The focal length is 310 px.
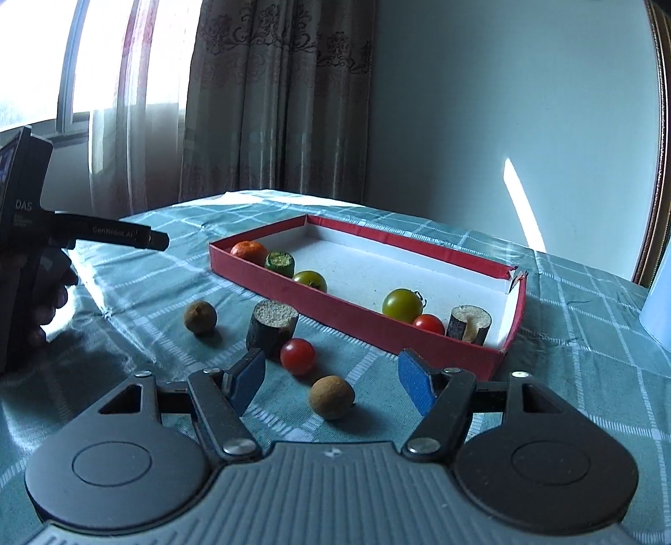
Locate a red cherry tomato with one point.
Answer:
(429,324)

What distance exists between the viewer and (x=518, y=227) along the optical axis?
98.0cm

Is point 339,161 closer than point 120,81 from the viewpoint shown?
No

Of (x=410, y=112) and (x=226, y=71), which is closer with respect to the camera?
(x=226, y=71)

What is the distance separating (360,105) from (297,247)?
3.777 feet

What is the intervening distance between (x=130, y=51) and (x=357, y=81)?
0.98 meters

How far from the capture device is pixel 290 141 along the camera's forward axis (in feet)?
3.65

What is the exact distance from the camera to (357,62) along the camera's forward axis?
1203mm

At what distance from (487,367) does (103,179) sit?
108.5 centimetres

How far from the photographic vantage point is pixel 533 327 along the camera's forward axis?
0.28 metres

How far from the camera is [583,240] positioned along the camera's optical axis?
31.14 inches

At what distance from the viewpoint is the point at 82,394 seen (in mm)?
153

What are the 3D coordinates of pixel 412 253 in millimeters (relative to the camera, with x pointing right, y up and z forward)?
(105, 34, 400)

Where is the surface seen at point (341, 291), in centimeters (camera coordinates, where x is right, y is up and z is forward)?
(0.9, -1.3, 32.6)

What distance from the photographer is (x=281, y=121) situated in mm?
1063

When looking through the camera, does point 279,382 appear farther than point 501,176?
No

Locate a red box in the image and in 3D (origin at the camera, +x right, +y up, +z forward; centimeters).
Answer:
[369, 323], at (2.9, -3.4, 23.9)

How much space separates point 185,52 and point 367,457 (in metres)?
1.14

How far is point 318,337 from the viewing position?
254 millimetres
